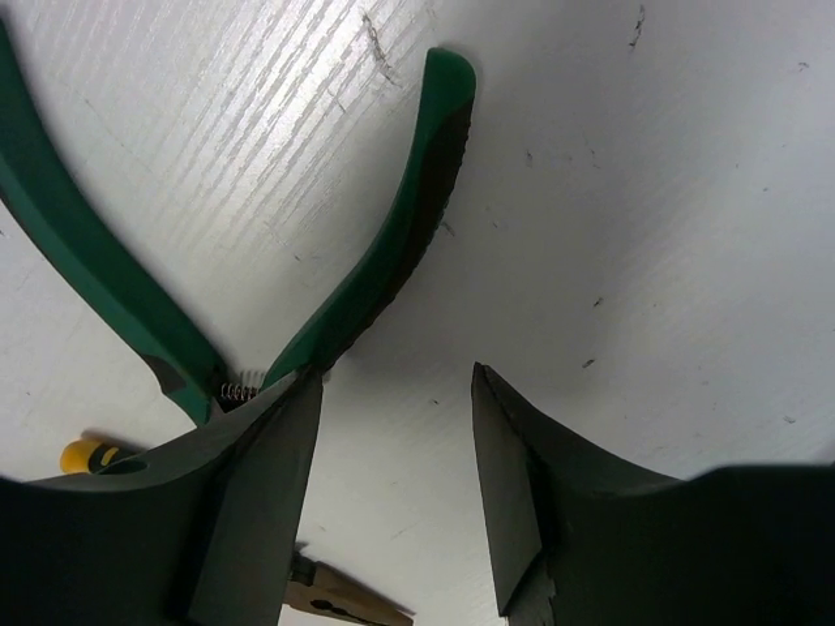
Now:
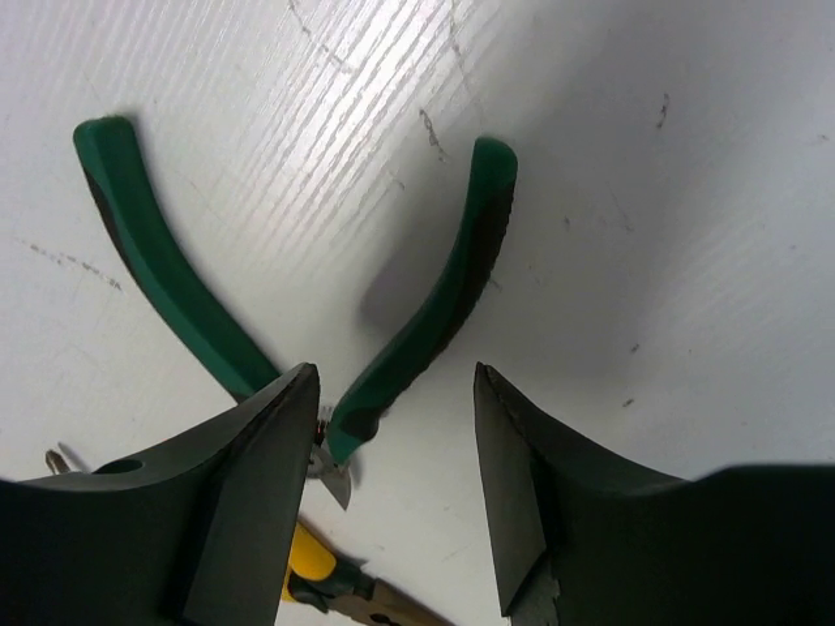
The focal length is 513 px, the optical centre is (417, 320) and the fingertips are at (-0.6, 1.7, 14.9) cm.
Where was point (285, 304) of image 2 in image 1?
[206, 253]
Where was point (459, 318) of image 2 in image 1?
[408, 266]
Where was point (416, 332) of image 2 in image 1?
[359, 281]
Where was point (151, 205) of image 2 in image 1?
[35, 125]
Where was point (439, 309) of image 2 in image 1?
[385, 254]
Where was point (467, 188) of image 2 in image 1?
[418, 109]
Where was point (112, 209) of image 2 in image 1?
out of view
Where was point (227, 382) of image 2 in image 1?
[138, 344]
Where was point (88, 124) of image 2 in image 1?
out of view
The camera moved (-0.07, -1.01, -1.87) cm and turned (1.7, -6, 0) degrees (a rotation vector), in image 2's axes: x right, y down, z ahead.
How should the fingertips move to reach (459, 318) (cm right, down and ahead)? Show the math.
Match in image 1: (408, 266)
Lens distortion: small
Corrected for the turn = (408, 266) rotated by (-1.7, 6, 0) degrees = (462, 281)
Parallax in y = 281 - 318 = -37 px
Pixels from centre = 281 - 320 = -39 px
Depth = (focal length * move down - pixels from centre * move ahead) / parallax = (513 * (-1.01) - (-39) * (-1.87)) / (-37) = (-518.13 - 72.93) / (-37) = -591.06 / (-37) = 16.0 cm
Right of the camera = (x - centre x) * depth / focal length = (459 - 417) * 16.0 / 513 = 1.3 cm
Down from the camera = (y - centre y) * depth / focal length = (318 - 320) * 16.0 / 513 = -0.1 cm
Offset = (right, down, depth) - fingertips = (1.3, -0.1, 16.0) - (-0.6, 1.7, 14.9) = (1.9, -1.8, 1.1) cm
Would the fingertips close on that exact spot? no
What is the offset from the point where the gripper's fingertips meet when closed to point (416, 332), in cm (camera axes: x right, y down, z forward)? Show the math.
Match in image 1: (359, 281)
Lens distortion: small
Corrected for the turn = (359, 281) rotated by (-1.7, 6, 0) degrees = (413, 296)
Parallax in y = 296 - 332 = -36 px
Pixels from centre = 296 - 320 = -24 px
Depth = (focal length * move down - pixels from centre * move ahead) / parallax = (513 * (-1.01) - (-24) * (-1.87)) / (-36) = (-518.13 - 44.88) / (-36) = -563.01 / (-36) = 15.6 cm
Right of the camera = (x - centre x) * depth / focal length = (416 - 417) * 15.6 / 513 = 0.0 cm
Down from the camera = (y - centre y) * depth / focal length = (332 - 320) * 15.6 / 513 = 0.4 cm
Offset = (right, down, depth) - fingertips = (0.0, 0.4, 15.6) - (-0.6, 1.7, 14.9) = (0.6, -1.3, 0.7) cm
Would the fingertips close on that exact spot? maybe
